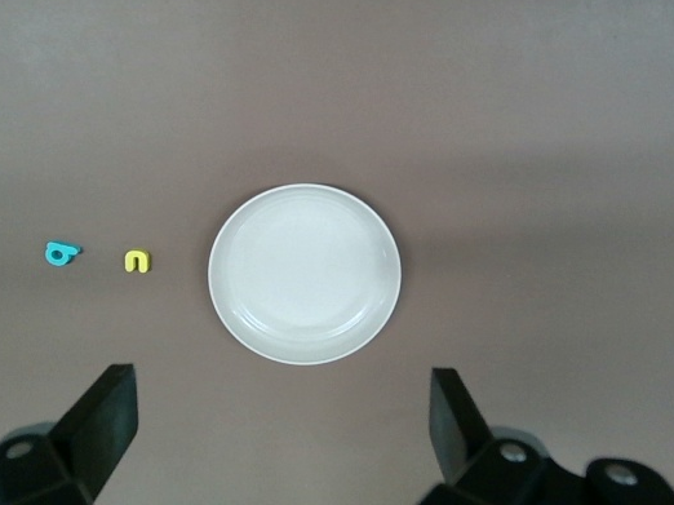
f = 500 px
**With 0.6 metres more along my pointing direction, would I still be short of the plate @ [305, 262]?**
Nope

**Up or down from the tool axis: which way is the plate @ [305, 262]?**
Down

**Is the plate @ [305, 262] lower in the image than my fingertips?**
Nope

